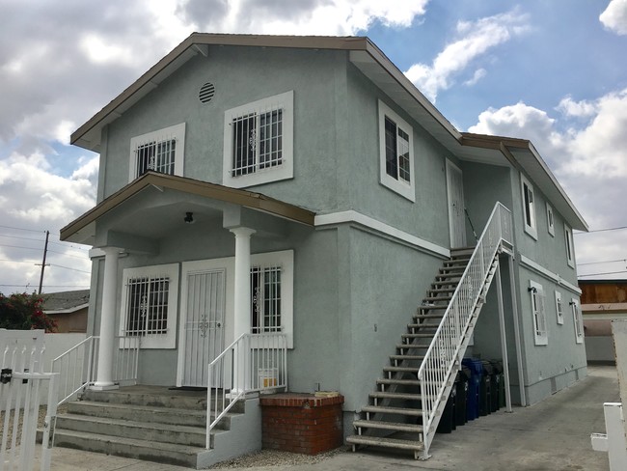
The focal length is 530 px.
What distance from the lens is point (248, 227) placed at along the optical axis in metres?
7.91

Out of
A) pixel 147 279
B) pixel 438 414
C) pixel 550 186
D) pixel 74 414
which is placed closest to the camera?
pixel 438 414

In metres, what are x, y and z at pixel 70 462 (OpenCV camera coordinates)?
(-3.25, 3.05, 7.15)

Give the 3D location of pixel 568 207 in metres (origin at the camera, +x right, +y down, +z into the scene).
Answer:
(8.77, -0.94, 18.33)

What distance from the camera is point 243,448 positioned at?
7.32 metres

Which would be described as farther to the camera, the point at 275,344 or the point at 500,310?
the point at 500,310

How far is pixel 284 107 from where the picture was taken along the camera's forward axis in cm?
938

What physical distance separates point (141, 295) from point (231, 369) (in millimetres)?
3063

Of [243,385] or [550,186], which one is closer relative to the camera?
[243,385]

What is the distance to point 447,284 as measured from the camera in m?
11.0

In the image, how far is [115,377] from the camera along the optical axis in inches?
400

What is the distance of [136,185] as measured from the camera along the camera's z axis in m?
8.47

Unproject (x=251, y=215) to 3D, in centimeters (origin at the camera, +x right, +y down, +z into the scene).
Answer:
(-93, -29, 795)

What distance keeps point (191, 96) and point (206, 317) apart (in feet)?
14.7

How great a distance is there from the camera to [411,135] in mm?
11008

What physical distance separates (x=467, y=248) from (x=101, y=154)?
8.60 metres

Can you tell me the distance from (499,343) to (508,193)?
356cm

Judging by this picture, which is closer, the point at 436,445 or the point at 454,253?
the point at 436,445

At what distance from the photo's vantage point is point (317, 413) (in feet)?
24.3

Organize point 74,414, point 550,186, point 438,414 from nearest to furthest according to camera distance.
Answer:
1. point 438,414
2. point 74,414
3. point 550,186

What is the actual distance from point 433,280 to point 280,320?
4.00 metres

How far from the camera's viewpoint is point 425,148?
38.4ft

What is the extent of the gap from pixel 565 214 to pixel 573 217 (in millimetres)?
559
